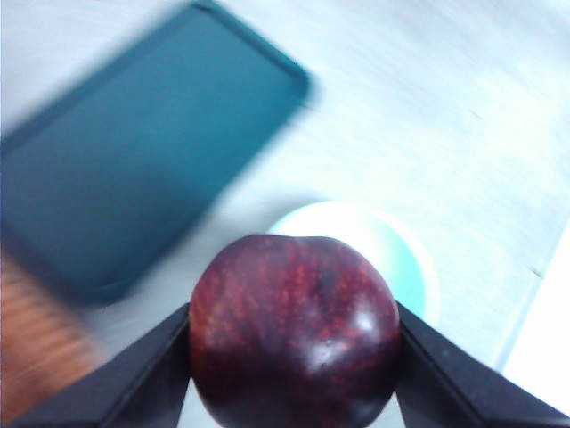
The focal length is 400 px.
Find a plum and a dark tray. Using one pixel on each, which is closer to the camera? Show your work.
Plum: pixel (294, 333), depth ≈ 9.1 cm
Dark tray: pixel (134, 170), depth ≈ 32.8 cm
Depths: 9.1 < 32.8
Closer: plum
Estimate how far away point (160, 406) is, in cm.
9.1
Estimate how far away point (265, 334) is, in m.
0.092
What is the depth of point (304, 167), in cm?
35.5
